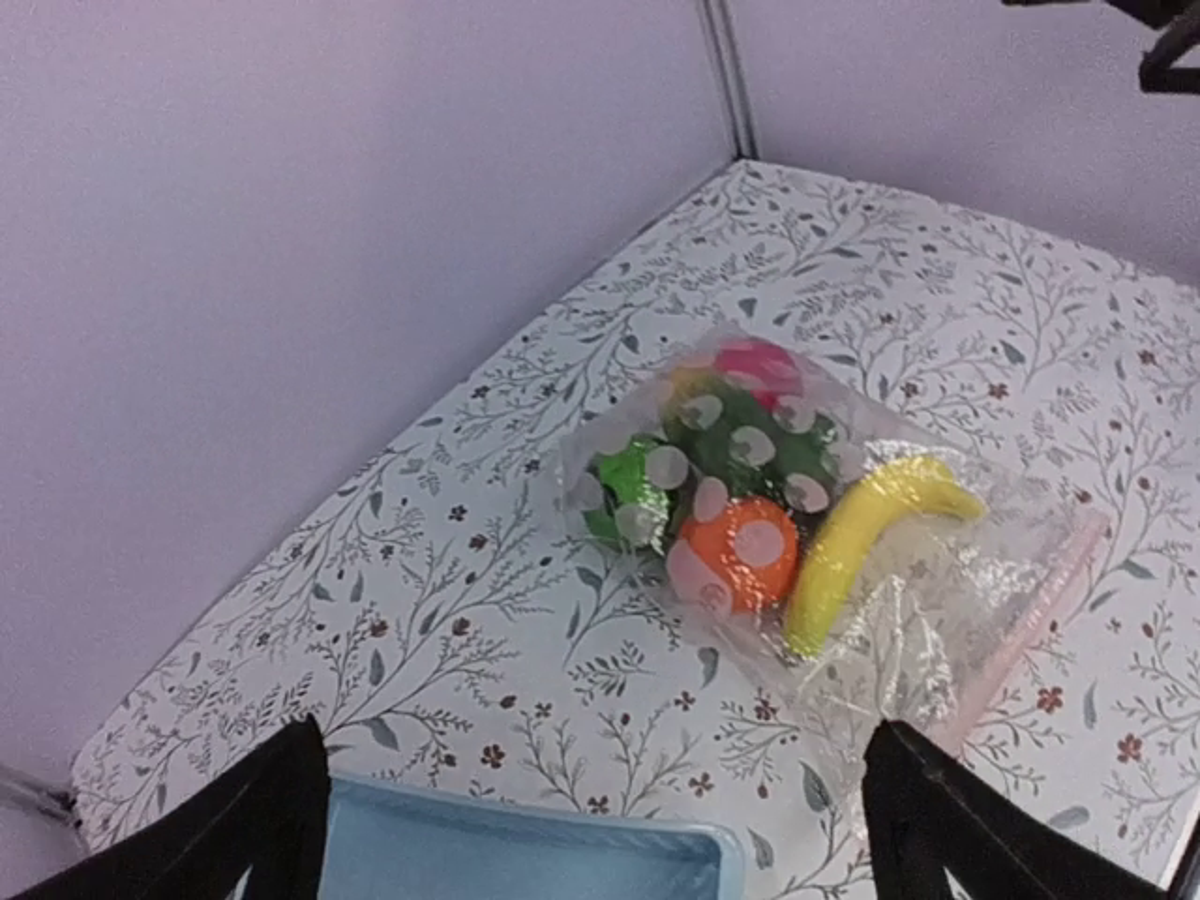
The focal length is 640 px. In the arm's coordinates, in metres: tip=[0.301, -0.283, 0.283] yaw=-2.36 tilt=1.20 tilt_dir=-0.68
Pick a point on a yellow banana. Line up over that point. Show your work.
Yellow banana: pixel (910, 486)
Where the gripper would land: (719, 858)
Error right in the image ≈ 0.134 m
Error up in the image ≈ 0.195 m
Image right, in the arm's axes = (cos(yaw), sin(yaw)) = (cos(-2.36), sin(-2.36)) = (-0.710, -0.704)
Image up, in the arm's axes = (-sin(yaw), cos(yaw)) = (0.704, -0.710)
Move = error right × image right + error up × image up = 0.134 × (-0.710, -0.704) + 0.195 × (0.704, -0.710) = (0.042, -0.233) m
New position = tip + move = (0.301, -0.283) + (0.042, -0.233) = (0.343, -0.516) m
Distance to move = √(0.042² + (-0.233)²) = 0.237 m
Already lined up (within 0.02 m)? 0.237 ≥ 0.02, so no
